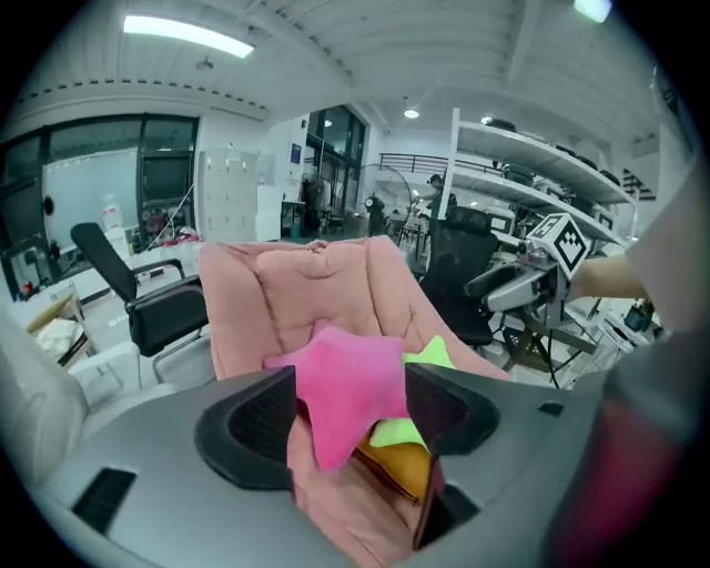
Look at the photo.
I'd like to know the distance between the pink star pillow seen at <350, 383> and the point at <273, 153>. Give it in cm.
Roughly 393.4 cm.
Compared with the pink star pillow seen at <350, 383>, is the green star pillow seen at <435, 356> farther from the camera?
Yep.
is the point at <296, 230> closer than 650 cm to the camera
Yep.
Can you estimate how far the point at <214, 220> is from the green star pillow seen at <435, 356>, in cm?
Roughly 295.6 cm.
